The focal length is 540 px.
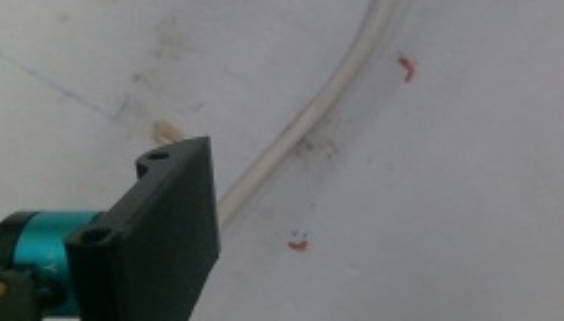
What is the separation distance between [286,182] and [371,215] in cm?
4.2

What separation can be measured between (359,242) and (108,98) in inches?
5.17

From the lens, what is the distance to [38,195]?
0.880 feet

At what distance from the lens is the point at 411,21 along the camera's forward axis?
0.747ft

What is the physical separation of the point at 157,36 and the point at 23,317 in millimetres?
194

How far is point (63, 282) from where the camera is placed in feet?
0.27

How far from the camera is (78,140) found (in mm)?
260

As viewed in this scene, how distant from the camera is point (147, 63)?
0.25 m

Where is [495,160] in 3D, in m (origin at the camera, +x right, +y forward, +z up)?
(0.097, 0.234, 0.000)

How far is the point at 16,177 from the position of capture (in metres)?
0.27

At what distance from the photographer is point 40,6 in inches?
9.84

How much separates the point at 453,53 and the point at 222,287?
15.3 cm

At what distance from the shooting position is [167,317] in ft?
0.29

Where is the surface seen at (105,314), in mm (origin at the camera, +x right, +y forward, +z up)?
(-24, 77, -21)

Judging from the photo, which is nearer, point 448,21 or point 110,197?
point 448,21

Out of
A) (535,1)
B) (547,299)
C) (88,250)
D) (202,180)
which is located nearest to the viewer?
(88,250)

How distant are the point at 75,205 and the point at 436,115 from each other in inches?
6.78

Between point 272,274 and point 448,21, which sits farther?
point 272,274

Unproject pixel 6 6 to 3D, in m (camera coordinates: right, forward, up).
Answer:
(-0.118, 0.252, 0.067)

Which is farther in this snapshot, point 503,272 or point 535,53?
point 503,272

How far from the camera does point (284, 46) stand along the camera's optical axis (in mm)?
238

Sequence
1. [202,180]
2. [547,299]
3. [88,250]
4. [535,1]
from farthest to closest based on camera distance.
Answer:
[547,299] > [535,1] > [202,180] > [88,250]

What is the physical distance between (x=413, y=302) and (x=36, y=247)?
0.20 metres
